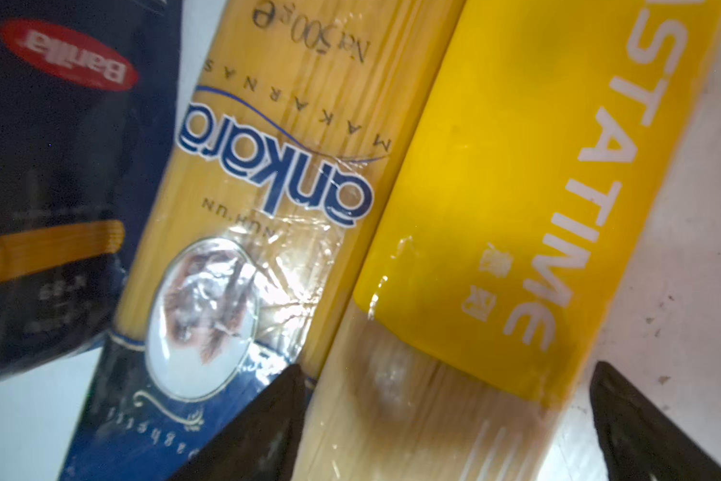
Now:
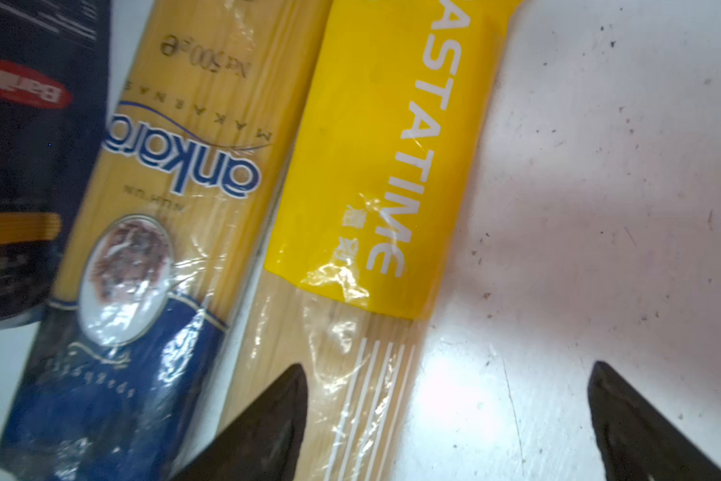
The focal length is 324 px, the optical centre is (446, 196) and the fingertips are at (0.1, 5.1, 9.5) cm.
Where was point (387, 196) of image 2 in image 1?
[546, 239]
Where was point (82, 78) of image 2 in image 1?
[151, 52]
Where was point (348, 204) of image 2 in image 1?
[489, 243]
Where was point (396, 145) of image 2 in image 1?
[569, 169]
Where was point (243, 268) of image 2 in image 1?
[341, 317]
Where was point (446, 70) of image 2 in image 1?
[659, 65]
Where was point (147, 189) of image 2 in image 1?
[231, 206]
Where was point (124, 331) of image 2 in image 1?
[198, 384]
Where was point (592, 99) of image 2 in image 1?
out of view
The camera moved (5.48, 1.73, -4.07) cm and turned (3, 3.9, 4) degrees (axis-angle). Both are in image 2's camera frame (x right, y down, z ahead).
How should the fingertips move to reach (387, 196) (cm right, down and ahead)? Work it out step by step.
Match in image 1: (546, 239)
Lens distortion: small
With the camera's turn undone = (546, 239) rotated by (-3, -3.9, -4) degrees = (526, 249)
Disparity in x = 526 - 387 = 139 px
Pixels from centre = 526 - 446 = 80 px
Depth = (focal length × move right - pixels from centre × move ahead) / disparity = (324 × 5.48 - 80 × (-4.07)) / 139 = (1775.52 - (-325.6)) / 139 = 2101.12 / 139 = 15.1 cm
Right of the camera = (x - centre x) × depth / focal length = (387 - 446) × 15.1 / 324 = -2.7 cm
Down from the camera = (y - centre y) × depth / focal length = (196 - 196) × 15.1 / 324 = 0.0 cm
From the fingertips = (right, down, depth) - fingertips = (-2.7, 0.0, 15.1) - (0.1, 5.1, 9.5) = (-2.8, -5.1, 5.6) cm
Between the fingers? no
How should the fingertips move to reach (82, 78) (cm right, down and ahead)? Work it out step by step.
Match in image 1: (151, 52)
Lens distortion: small
With the camera's turn undone = (151, 52) rotated by (-3, -3.9, -4) degrees = (105, 85)
Disparity in x = 105 - 82 = 23 px
Pixels from centre = 105 - 446 = -341 px
Depth = (focal length × move right - pixels from centre × move ahead) / disparity = (324 × 5.48 - (-341) × (-4.07)) / 23 = (1775.52 - 1387.87) / 23 = 387.65 / 23 = 16.9 cm
Right of the camera ≈ -19.1 cm
Down from the camera ≈ -5.8 cm
From the fingertips = (right, down, depth) - fingertips = (-19.1, -5.8, 16.9) - (0.1, 5.1, 9.5) = (-19.2, -10.9, 7.4) cm
Between the fingers? no
